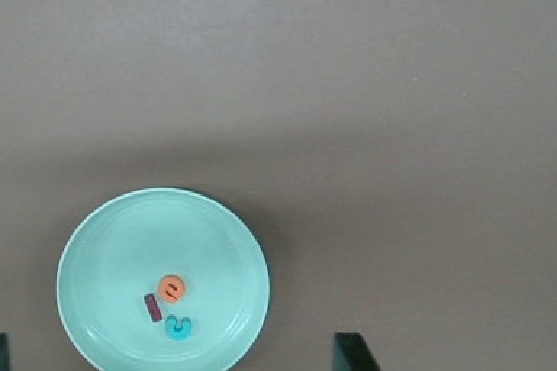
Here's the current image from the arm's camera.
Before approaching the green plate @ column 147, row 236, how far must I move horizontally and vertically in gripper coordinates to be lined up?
Shift 4.8cm left and 6.7cm down.
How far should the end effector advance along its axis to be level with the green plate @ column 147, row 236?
Close to 36.7cm.
